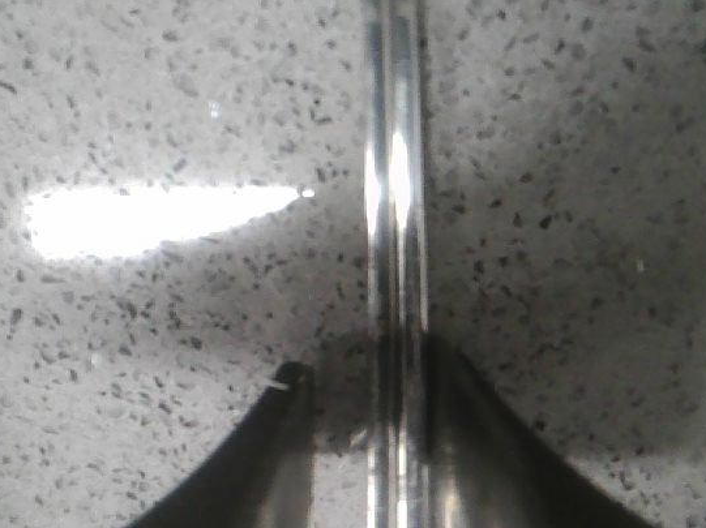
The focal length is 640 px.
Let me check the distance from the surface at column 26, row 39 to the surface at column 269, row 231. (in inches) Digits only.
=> 2.1
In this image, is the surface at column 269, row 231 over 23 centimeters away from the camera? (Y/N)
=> N
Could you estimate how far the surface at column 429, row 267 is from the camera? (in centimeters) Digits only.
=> 11.8
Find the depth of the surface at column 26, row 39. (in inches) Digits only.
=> 4.3
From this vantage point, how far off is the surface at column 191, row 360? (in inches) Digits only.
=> 5.0
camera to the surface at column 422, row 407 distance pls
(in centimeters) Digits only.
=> 12.6
